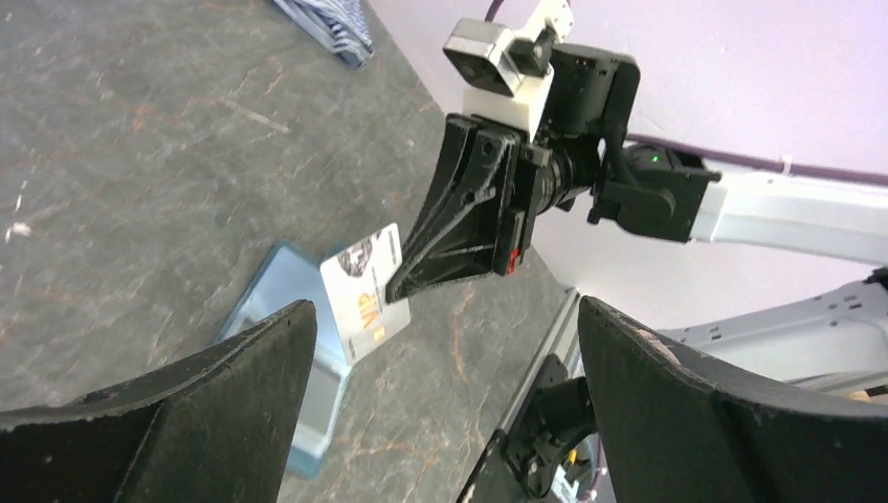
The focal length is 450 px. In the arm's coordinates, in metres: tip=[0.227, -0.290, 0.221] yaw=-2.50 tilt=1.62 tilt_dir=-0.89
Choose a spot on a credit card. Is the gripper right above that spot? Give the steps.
Credit card: pixel (359, 269)
Where the gripper would land: (198, 467)
Offset right in the image ≈ 0.015 m
Offset up in the image ≈ 0.081 m
Image right, in the arm's axes = (cos(yaw), sin(yaw)) = (cos(-2.50), sin(-2.50)) = (-0.801, -0.598)
Image up, in the arm's axes = (-sin(yaw), cos(yaw)) = (0.598, -0.801)
Move = offset right * image right + offset up * image up = 0.015 * (-0.801, -0.598) + 0.081 * (0.598, -0.801) = (0.036, -0.074) m
Goal = tip + move = (0.227, -0.290) + (0.036, -0.074) = (0.263, -0.364) m
Distance to move = sqrt(0.036^2 + (-0.074)^2) = 0.082 m
Lined up (within 0.02 m)? 0.082 >= 0.02, so no
